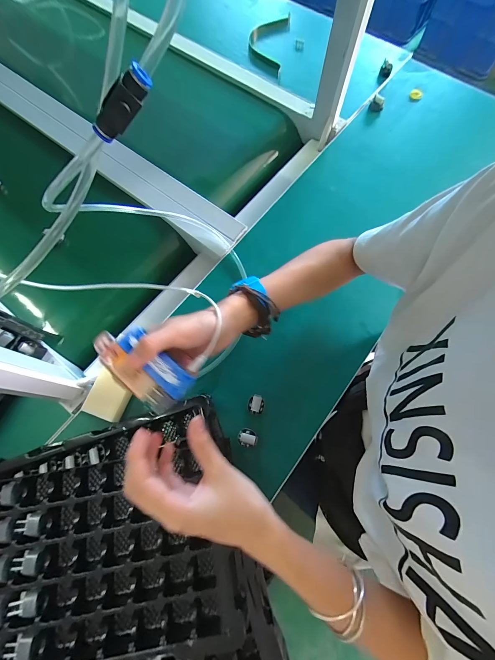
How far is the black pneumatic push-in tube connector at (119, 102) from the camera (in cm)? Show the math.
Endpoints: (144, 72), (99, 137)
Real span ≈ 4.9 cm
Apparent span = √((144 − 99)² + (137 − 72)²) = 79 px
Focal length ≈ 290 px
Depth = focal length × real span ÷ apparent span = 290 × 4.9 ÷ 79 = 18.0 cm
